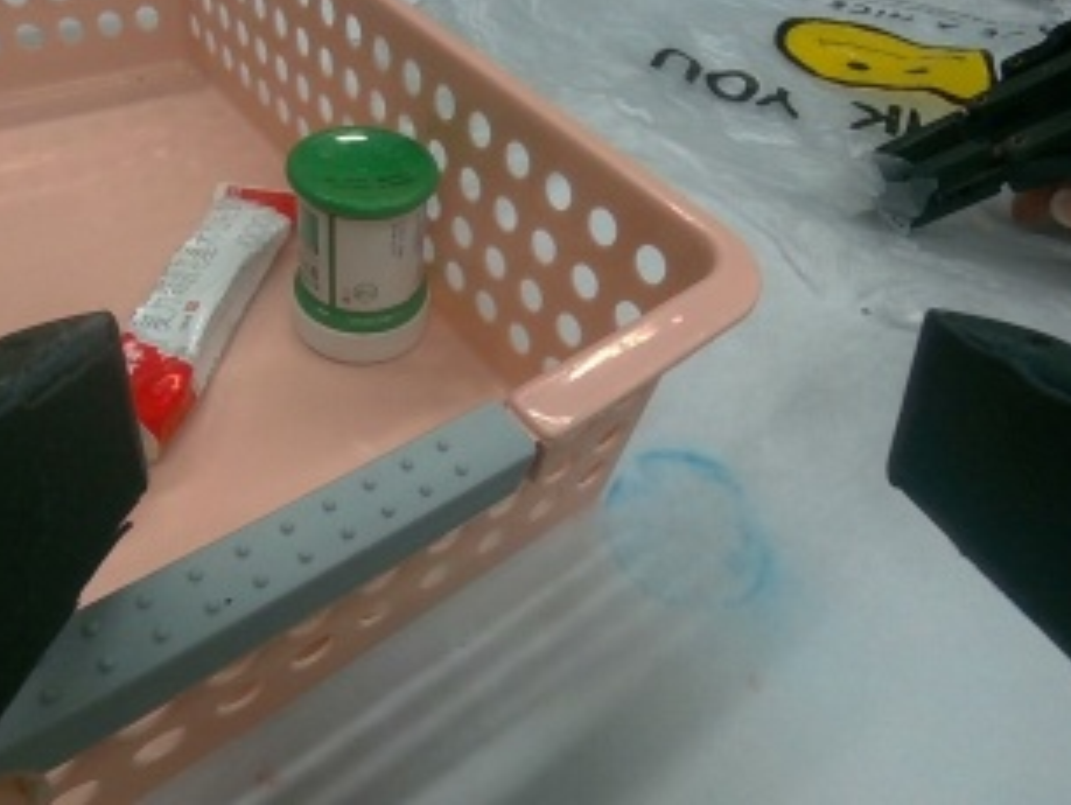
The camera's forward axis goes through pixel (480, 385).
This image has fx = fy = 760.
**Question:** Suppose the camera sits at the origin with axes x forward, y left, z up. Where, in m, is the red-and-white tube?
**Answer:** 0.211, 0.079, 0.025

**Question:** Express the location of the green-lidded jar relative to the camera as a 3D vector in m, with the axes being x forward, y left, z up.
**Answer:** 0.195, 0.030, 0.037

